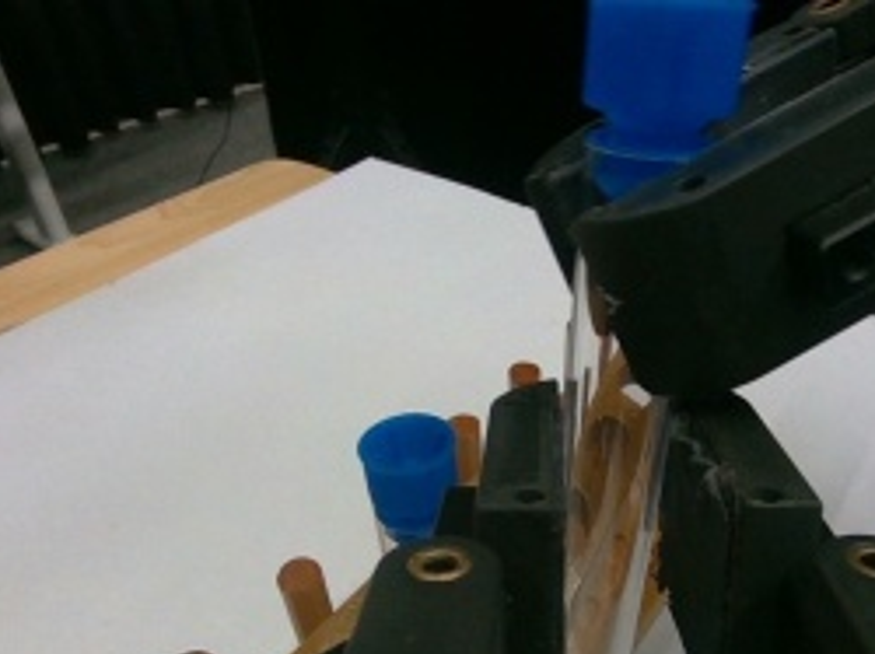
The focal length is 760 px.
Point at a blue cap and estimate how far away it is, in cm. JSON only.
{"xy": [404, 445], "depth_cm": 12.9}
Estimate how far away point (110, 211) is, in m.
1.772
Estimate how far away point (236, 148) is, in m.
2.067
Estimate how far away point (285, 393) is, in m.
0.332
